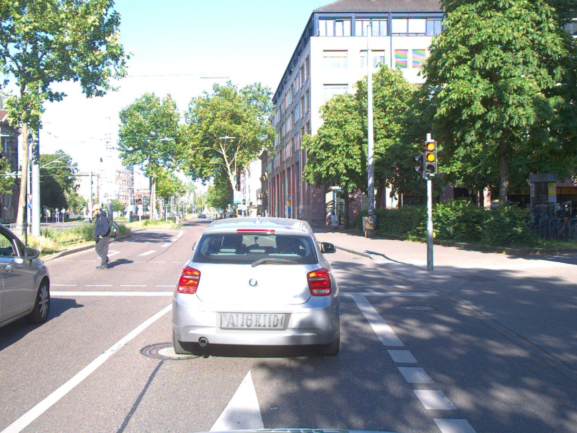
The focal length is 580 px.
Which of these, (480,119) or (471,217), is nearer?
(480,119)

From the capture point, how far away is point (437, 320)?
324 inches

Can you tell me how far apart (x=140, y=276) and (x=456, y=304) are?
7.38 meters

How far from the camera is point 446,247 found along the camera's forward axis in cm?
2320

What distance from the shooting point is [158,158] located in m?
61.0

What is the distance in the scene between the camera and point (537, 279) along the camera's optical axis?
1290 cm

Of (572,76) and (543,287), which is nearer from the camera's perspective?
(543,287)

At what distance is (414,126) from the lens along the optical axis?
29.3 metres

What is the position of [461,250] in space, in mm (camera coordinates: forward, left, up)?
(21138, -6197, -1169)

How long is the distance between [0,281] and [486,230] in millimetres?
17905

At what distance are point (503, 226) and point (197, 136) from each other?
62145mm

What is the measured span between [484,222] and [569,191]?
155 ft

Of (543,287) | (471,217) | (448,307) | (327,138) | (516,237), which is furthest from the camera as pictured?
(327,138)

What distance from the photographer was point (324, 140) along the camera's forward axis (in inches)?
1428

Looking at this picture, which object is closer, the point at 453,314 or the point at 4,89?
the point at 453,314

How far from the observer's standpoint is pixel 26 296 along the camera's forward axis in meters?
6.89

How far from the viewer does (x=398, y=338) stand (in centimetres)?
701

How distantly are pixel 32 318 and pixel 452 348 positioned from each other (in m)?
5.22

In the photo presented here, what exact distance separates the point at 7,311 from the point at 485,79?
762 inches

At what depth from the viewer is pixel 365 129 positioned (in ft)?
121

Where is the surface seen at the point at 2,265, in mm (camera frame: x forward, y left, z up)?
(6132, 3052, -497)

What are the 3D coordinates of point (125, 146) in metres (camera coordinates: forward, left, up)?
(57.77, 16.33, 6.68)

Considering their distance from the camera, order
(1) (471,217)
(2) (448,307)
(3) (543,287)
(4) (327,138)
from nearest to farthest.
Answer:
(2) (448,307) → (3) (543,287) → (1) (471,217) → (4) (327,138)
